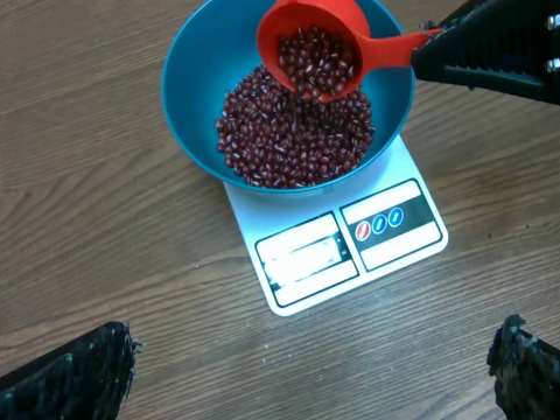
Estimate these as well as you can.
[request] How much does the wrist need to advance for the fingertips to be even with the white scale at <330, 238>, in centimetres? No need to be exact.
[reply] Around 19 cm to go.
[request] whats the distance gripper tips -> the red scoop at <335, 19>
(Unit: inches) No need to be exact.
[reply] The fingertips are 6 in from the red scoop at <335, 19>.
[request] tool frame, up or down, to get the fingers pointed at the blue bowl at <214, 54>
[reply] To aim directly at the blue bowl at <214, 54>, the end effector must shift, in its own frame, up.
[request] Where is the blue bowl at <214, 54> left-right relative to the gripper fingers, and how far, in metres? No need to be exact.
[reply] Approximately 0.08 m left.
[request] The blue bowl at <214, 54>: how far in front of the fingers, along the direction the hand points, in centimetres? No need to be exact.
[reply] That'd be 24 cm.
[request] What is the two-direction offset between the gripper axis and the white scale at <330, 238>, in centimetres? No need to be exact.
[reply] In the gripper's frame, pointing the fingers straight at the white scale at <330, 238> calls for a shift of 1 cm right and 8 cm down.
